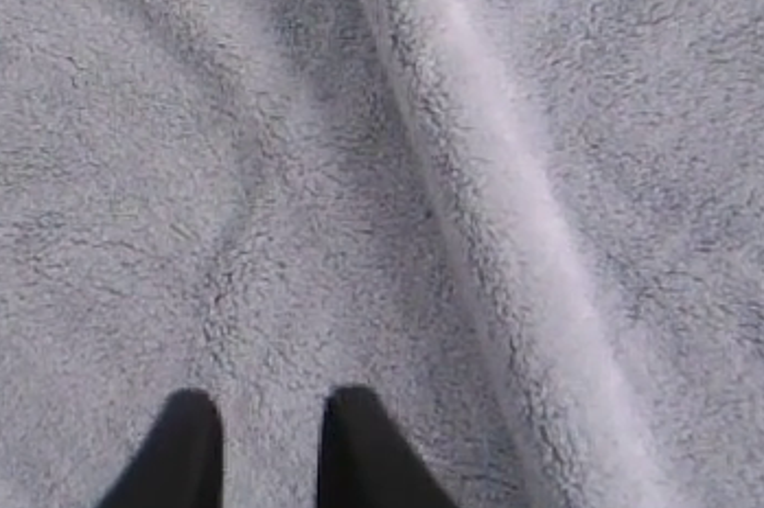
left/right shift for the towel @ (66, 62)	left: 1.9 inches
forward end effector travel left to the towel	5.9 inches
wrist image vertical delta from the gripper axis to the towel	up: 0.3 inches
